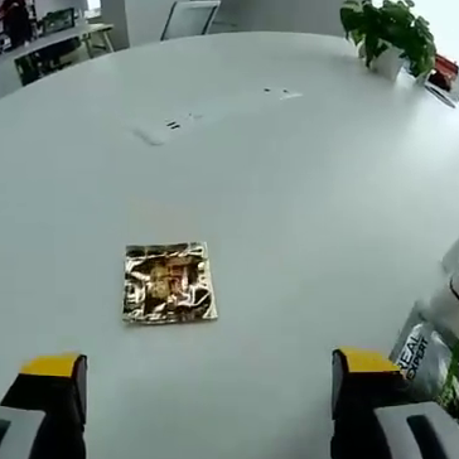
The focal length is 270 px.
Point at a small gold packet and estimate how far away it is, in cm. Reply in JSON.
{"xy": [168, 281], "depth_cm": 19.2}
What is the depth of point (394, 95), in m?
0.498
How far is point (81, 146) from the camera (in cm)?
31.2
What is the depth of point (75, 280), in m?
0.193
